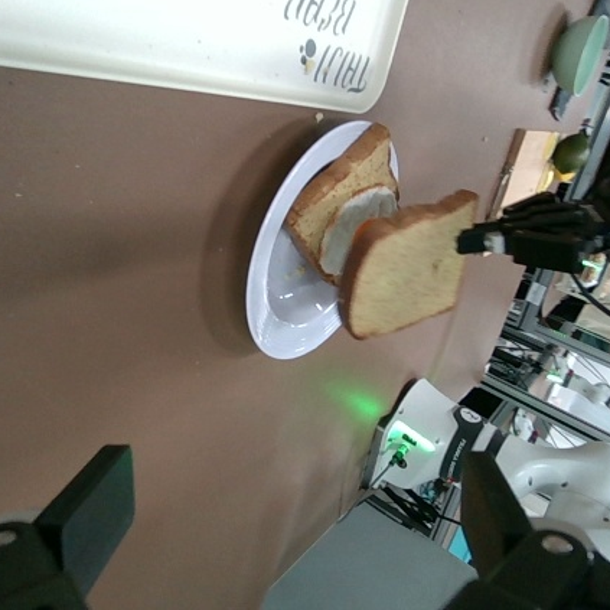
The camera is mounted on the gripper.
| alignment offset from the tool axis to the plate at x=277, y=306 | 37 millimeters to the left; 4 millimeters up |
| the slice at x=404, y=264 lateral displacement from the fingertips | 72 millimeters to the right |
| tool tip to the slice at x=404, y=264 along axis | 332 millimeters |
| TCP to the plate at x=277, y=306 along tool axis | 311 millimeters |
